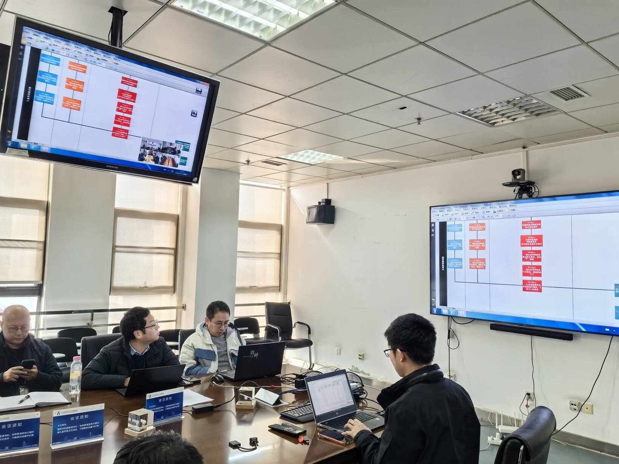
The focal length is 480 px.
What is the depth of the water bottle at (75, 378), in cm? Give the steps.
Opposite edges: (76, 356), (73, 401)
Physical size ≈ 26.6 cm
Size in pixels = √((76 − 73)² + (401 − 356)²) = 45 px
Distance from the camera = focal length × physical size / size in pixels = 480 × 26.6 / 45 = 283.7 cm
